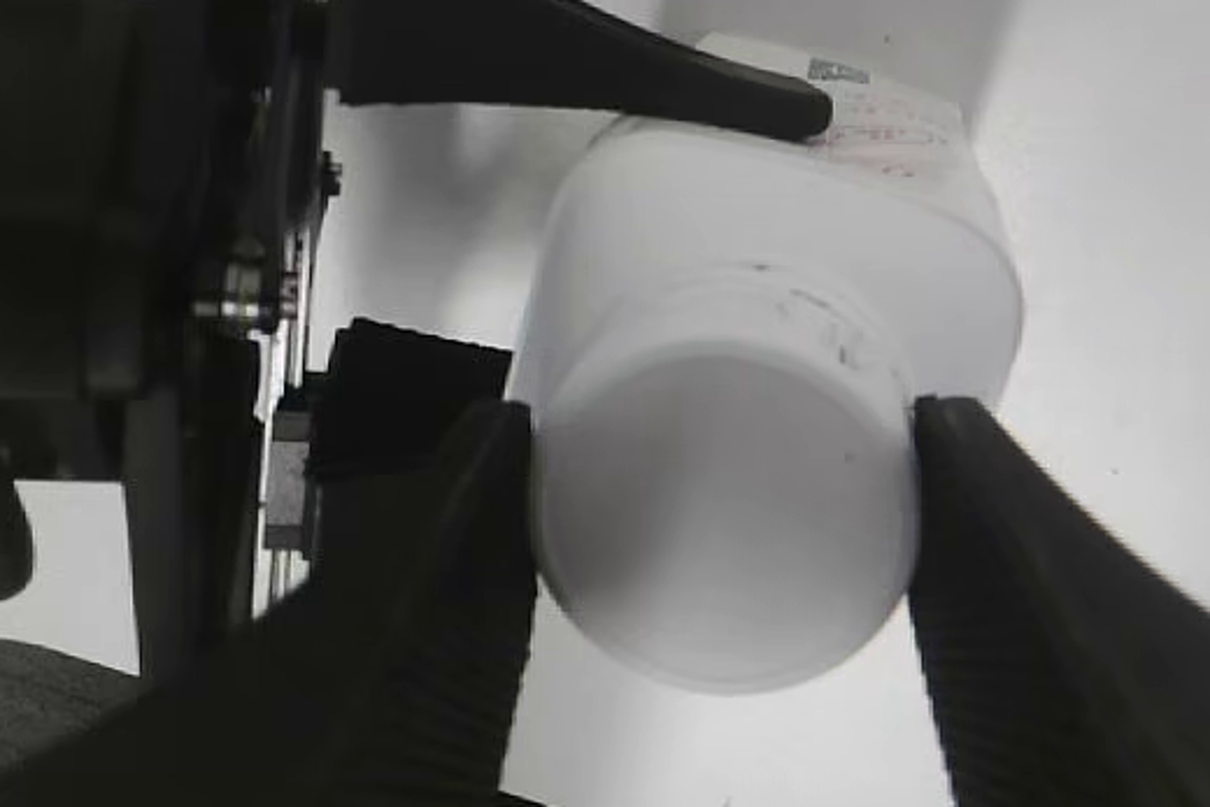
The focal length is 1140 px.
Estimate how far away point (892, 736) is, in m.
0.267
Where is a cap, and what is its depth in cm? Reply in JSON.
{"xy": [722, 512], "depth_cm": 10.3}
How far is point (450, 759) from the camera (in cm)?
8.6
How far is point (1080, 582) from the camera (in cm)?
8.2
